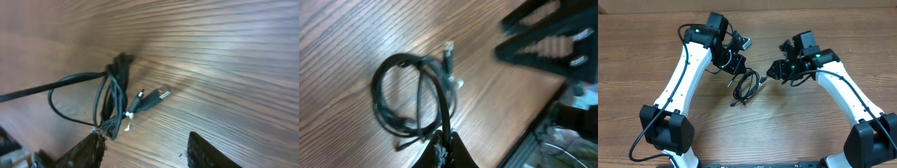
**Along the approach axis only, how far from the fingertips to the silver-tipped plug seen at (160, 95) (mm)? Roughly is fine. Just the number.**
145

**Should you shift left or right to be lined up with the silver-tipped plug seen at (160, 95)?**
right

